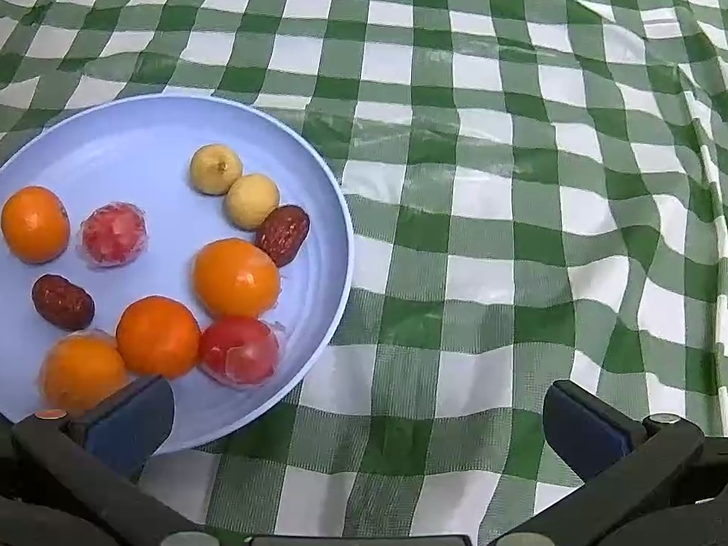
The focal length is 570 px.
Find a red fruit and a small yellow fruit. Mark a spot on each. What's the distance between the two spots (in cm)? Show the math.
Red fruit: pixel (239, 351), depth ~ 22.8 cm
Small yellow fruit: pixel (251, 200), depth ~ 27.8 cm
Difference in the image plane ~ 6.6 cm
Depth difference = 27.8 - 22.8 = 5.0 cm
Total distance = sqrt(difference in the image plane**2 + depth difference**2) = sqrt(6.6**2 + 5.0**2) = 8.3 cm
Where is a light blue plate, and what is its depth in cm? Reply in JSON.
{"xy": [129, 148], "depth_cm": 30.1}
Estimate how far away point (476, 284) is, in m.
0.277
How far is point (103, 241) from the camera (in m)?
0.251
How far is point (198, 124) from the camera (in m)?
0.307
